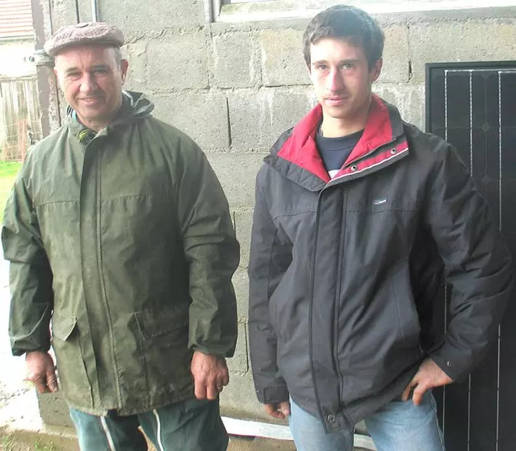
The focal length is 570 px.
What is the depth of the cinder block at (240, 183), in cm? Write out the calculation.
Opposite edges: (206, 154), (266, 154)
Real span ≈ 29.3 cm
Apparent span = 266 − 206 = 60 px
Depth = focal length × real span / apparent span = 570 × 29.3 / 60 = 278.4 cm
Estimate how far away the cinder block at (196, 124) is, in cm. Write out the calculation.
Opposite edges: (153, 112), (227, 112)
Real span ≈ 36.0 cm
Apparent span = 227 − 153 = 74 px
Depth = focal length × real span / apparent span = 570 × 36.0 / 74 = 277.3 cm
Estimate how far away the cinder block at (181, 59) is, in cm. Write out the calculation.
Opposite edges: (146, 63), (207, 63)
Real span ≈ 29.4 cm
Apparent span = 207 − 146 = 61 px
Depth = focal length × real span / apparent span = 570 × 29.4 / 61 = 274.7 cm
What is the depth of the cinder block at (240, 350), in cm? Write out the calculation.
Opposite edges: (239, 322), (240, 373)
Real span ≈ 26.7 cm
Apparent span = √((240 − 239)² + (373 − 322)²) = 51 px
Depth = focal length × real span / apparent span = 570 × 26.7 / 51 = 298.4 cm
